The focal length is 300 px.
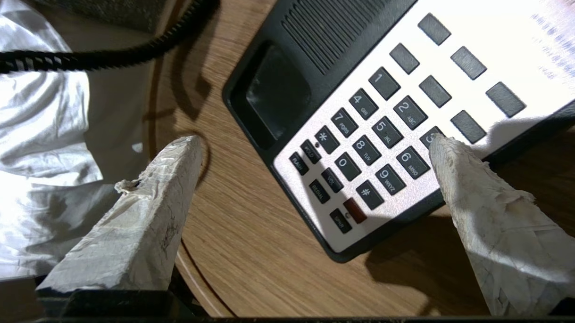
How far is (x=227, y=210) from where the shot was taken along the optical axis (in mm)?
276

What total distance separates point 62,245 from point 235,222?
22.52 inches

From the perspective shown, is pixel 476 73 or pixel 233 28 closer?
pixel 476 73

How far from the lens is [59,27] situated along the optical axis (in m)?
0.465

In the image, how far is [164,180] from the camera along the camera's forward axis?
86 millimetres

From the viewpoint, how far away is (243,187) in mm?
265

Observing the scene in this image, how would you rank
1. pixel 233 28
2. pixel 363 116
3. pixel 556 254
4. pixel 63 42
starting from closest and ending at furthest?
pixel 556 254
pixel 363 116
pixel 233 28
pixel 63 42

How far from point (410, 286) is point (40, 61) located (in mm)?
320

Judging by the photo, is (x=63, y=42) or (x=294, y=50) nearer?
(x=294, y=50)

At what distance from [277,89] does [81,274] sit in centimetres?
15.4

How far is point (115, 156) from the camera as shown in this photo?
0.633m

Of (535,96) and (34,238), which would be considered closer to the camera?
(535,96)

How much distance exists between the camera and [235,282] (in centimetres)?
27.4

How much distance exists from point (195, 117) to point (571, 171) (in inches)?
10.77

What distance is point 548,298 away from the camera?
6.1cm

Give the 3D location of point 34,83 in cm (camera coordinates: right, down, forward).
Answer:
(-40.8, -12.6, 48.5)

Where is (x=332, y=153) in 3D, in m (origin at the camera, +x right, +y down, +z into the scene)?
(0.026, -0.004, 0.175)

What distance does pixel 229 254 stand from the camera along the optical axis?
0.906 ft

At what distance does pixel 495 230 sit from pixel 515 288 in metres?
0.014

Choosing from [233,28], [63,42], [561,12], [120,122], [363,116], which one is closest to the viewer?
[561,12]

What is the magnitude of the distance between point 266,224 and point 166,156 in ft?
0.554

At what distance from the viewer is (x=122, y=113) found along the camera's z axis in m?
0.637

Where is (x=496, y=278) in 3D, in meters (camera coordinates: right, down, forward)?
(0.050, 0.028, 0.071)
